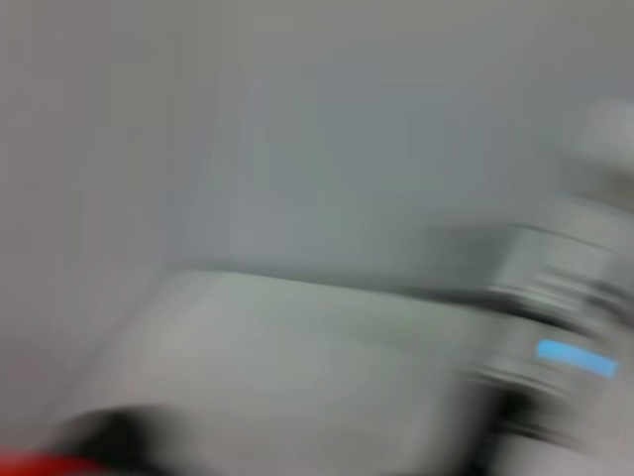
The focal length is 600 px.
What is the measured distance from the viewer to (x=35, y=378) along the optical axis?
1.988 feet

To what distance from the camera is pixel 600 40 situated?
1.797 feet

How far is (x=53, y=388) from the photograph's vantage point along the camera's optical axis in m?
0.599

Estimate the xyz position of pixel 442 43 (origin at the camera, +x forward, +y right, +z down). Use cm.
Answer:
(58.2, 12.6, -18.9)

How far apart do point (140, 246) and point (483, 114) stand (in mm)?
417

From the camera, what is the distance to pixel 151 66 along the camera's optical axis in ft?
2.105

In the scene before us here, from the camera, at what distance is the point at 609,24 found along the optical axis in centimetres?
54.0

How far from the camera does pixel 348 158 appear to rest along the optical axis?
26.04 inches

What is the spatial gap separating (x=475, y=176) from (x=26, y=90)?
452mm

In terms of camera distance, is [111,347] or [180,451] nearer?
[180,451]

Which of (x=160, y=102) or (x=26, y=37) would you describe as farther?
(x=160, y=102)

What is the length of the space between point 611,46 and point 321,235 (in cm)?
34.8

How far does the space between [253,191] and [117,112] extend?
0.170 m

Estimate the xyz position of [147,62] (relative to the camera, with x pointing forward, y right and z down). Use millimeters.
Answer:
(637, -171, -186)

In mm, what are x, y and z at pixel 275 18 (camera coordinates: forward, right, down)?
(610, -35, -223)

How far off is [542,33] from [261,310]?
0.402 meters

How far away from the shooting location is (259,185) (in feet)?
2.305

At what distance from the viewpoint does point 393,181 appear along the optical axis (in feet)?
2.171

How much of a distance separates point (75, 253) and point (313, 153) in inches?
11.29

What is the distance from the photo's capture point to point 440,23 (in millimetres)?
574
